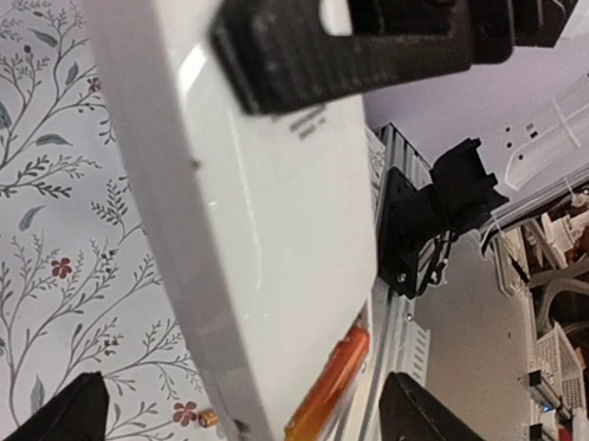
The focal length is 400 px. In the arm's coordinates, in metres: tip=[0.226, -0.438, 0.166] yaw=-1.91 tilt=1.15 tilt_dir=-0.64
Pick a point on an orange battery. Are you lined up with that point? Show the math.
Orange battery: pixel (305, 428)
Going straight down, the gripper lands at: (243, 400)
Error right in the picture ~ 0.007 m
Error up in the picture ~ -0.008 m
Picture right, in the arm's axes = (cos(yaw), sin(yaw)) = (cos(-1.91), sin(-1.91)) = (-0.333, -0.943)
Picture up, in the arm's axes = (-sin(yaw), cos(yaw)) = (0.943, -0.333)
Move = error right * picture right + error up * picture up = 0.007 * (-0.333, -0.943) + (-0.008) * (0.943, -0.333) = (-0.010, -0.004) m
Goal = tip + move = (0.226, -0.438) + (-0.010, -0.004) = (0.216, -0.442) m
Distance to move = sqrt((-0.010)**2 + (-0.004)**2) = 0.011 m
Lined up (within 0.02 m)? 0.011 < 0.02, so yes
